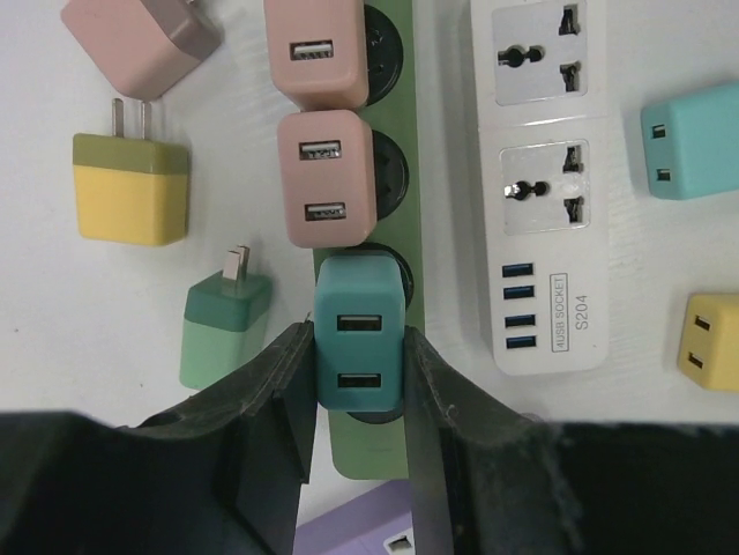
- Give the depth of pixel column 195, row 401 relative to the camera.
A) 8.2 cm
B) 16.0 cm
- A
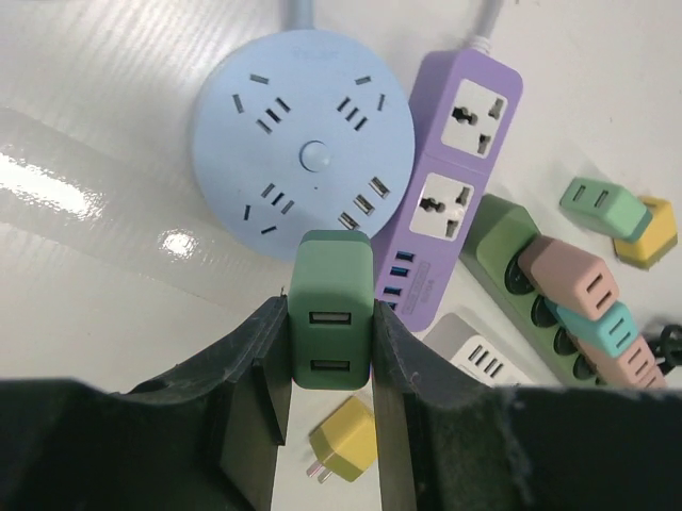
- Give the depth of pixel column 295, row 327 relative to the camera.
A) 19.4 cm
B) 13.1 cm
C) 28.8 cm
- B
